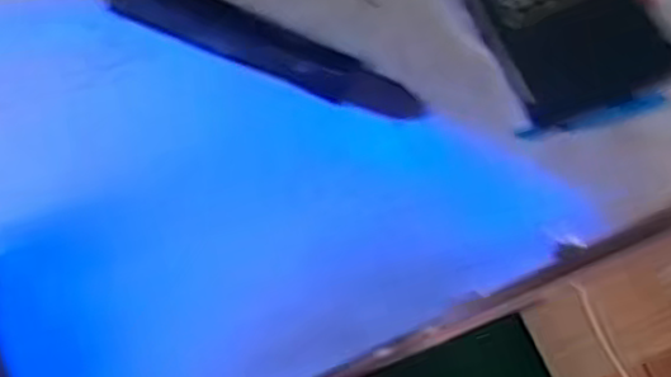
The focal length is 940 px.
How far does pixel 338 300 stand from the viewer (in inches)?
17.51

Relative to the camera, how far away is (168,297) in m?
0.444

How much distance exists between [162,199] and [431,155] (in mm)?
133

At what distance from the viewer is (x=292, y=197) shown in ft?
1.489

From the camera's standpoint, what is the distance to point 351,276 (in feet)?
1.473

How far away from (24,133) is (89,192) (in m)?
0.045

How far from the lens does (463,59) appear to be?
47.3 centimetres

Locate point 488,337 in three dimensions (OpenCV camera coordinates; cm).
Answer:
(17.8, 17.2, 111.2)

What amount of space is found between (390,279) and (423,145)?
0.222ft

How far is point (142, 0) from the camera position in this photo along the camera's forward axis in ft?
1.557

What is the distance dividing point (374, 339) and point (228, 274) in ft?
0.244

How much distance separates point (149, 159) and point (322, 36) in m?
0.110

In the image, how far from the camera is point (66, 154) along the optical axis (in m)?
0.460

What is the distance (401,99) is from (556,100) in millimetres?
76

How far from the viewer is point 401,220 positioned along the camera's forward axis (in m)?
0.457

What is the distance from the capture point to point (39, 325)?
1.426ft

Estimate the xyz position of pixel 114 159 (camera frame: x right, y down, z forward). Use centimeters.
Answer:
(-10.8, -1.4, 46.0)

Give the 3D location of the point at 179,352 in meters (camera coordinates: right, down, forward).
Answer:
(-0.072, 0.075, 0.436)
